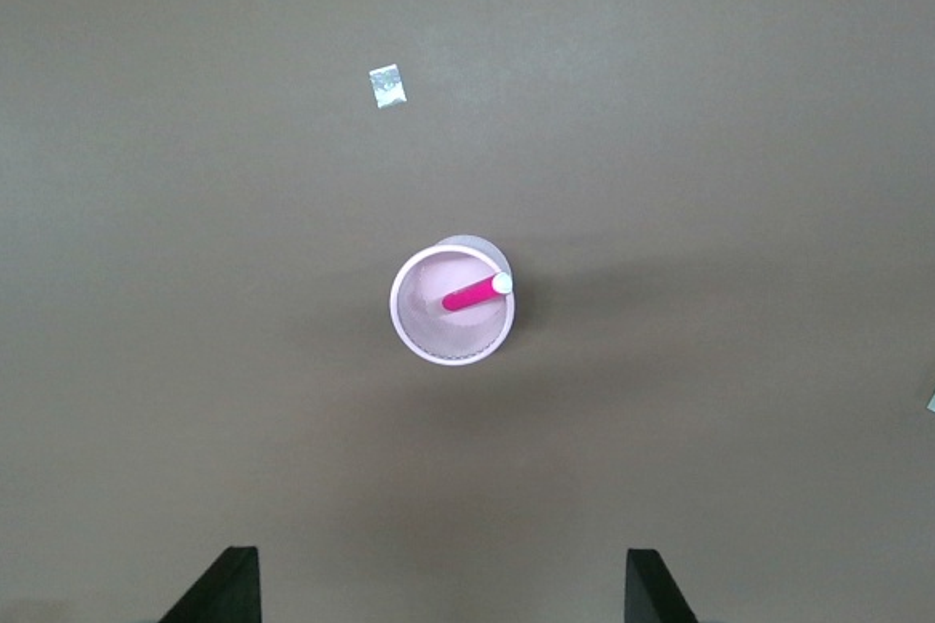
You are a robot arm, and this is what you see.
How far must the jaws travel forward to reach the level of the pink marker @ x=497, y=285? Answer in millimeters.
270 mm in the pointing direction.

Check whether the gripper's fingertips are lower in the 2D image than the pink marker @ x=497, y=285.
Yes.

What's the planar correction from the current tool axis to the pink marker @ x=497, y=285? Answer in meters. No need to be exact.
Move the gripper 0.02 m to the right and 0.07 m up.

